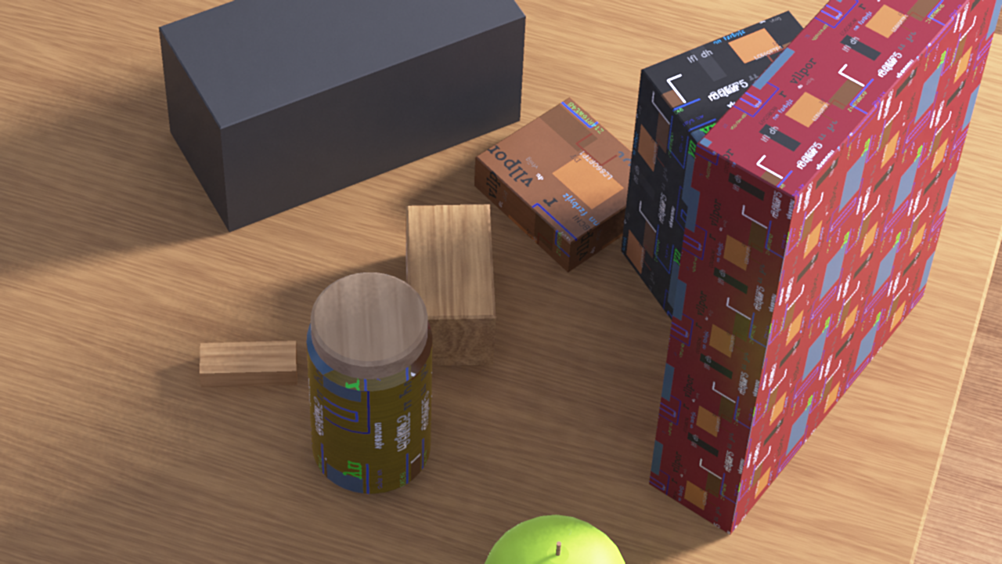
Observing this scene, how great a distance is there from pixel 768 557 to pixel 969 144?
0.328 metres

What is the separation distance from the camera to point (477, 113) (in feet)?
5.018

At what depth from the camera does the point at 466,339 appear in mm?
1424

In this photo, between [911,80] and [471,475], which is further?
[471,475]

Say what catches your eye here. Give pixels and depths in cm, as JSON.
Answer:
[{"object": "jar", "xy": [369, 382], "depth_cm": 130.6}]

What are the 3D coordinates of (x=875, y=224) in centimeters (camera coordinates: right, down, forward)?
(19.1, -2.9, 130.2)

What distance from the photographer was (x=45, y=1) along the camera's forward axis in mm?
1606

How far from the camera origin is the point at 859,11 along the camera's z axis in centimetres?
122.4

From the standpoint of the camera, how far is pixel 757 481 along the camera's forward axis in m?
1.371

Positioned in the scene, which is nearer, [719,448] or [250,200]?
[719,448]

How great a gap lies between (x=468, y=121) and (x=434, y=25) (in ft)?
0.260

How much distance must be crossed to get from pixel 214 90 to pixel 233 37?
1.62 inches

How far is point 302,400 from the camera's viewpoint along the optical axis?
1.428 meters

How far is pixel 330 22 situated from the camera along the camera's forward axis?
1474 millimetres

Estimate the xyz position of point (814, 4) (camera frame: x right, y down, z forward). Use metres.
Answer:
(0.200, -0.177, 1.625)

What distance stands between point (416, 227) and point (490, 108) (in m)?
0.121

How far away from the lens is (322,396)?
1329 millimetres

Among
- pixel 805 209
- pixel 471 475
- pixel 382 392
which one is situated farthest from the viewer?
pixel 471 475
